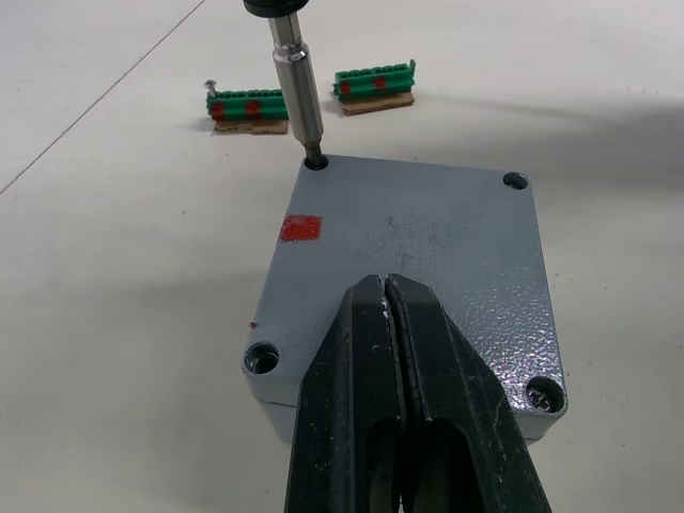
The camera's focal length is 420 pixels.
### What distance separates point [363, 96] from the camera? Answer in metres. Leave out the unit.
0.236

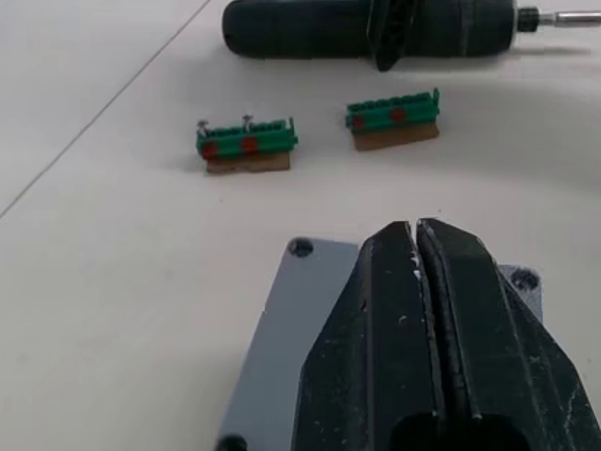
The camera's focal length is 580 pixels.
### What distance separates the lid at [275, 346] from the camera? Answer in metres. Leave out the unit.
0.151

